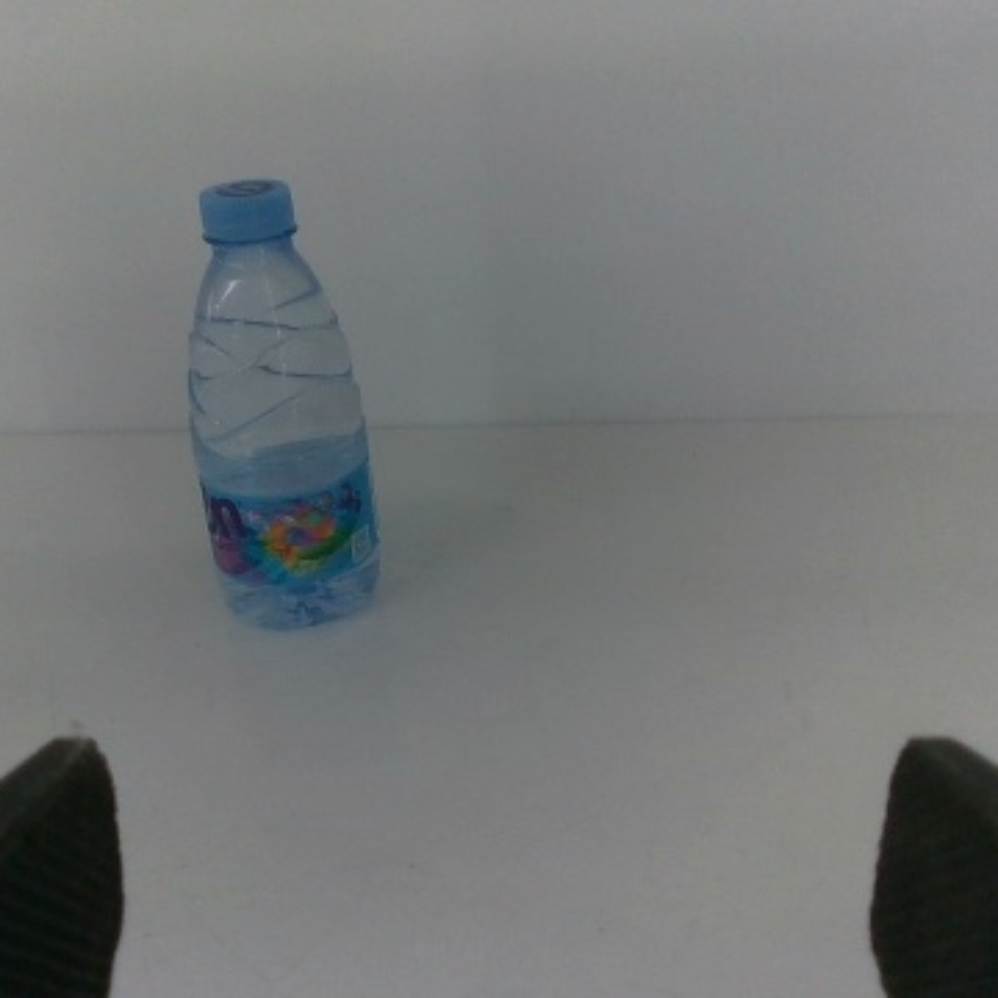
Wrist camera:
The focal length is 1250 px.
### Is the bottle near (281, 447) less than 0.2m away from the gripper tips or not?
No.

